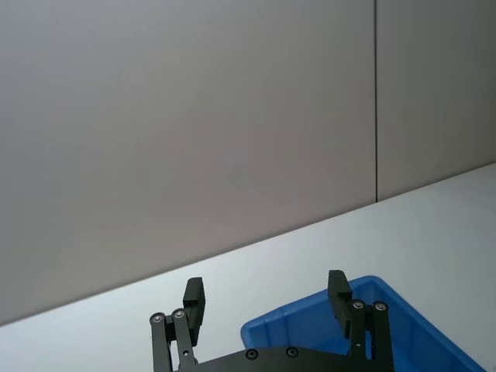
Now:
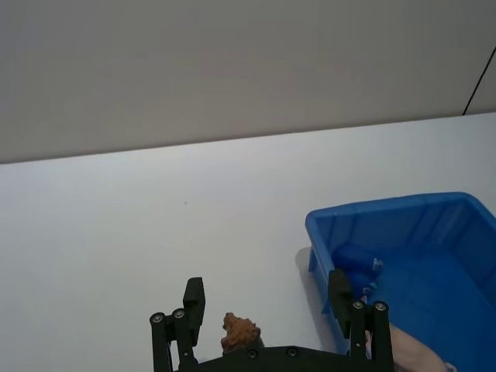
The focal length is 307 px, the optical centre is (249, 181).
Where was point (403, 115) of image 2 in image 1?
[328, 213]
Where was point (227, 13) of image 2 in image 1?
[158, 169]
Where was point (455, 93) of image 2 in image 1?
[362, 186]
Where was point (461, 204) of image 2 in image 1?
[371, 286]
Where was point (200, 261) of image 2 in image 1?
out of view
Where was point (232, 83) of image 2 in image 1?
[173, 219]
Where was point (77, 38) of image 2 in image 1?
[31, 212]
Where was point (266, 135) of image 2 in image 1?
[214, 256]
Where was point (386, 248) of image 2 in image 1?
[326, 341]
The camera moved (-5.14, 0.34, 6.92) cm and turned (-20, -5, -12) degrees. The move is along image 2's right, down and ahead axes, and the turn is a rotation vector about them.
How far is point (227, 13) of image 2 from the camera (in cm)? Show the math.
In image 1: (158, 169)
Lens distortion: small
Corrected for the turn = (158, 169) rotated by (20, 5, 12) degrees = (196, 40)
Shift in x = 196 - 227 = -31 px
Pixels from centre = 196 - 249 = -53 px
Depth = (focal length · move right - pixels from centre · move ahead) / shift = (307 · (-5.14) - (-53) · 6.92) / (-31) = (-1577.98 - (-366.76)) / (-31) = -1211.22 / (-31) = 39.1 cm
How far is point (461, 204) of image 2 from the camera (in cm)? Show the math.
In image 1: (371, 286)
Lens distortion: small
Corrected for the turn = (371, 286) rotated by (20, 5, 12) degrees = (380, 202)
Shift in x = 380 - 461 = -81 px
Pixels from centre = 380 - 249 = 131 px
Depth = (focal length · move right - pixels from centre · move ahead) / shift = (307 · (-5.14) - 131 · 6.92) / (-81) = (-1577.98 - 906.52) / (-81) = -2484.5 / (-81) = 30.7 cm
